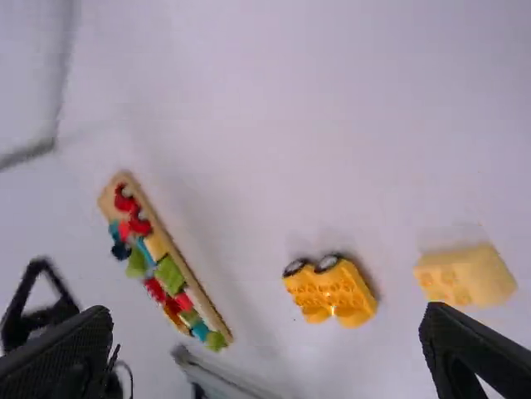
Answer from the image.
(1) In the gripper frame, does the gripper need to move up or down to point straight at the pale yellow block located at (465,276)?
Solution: down
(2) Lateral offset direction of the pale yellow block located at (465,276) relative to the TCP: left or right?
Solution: right
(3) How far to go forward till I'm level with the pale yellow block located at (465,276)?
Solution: 9.4 cm
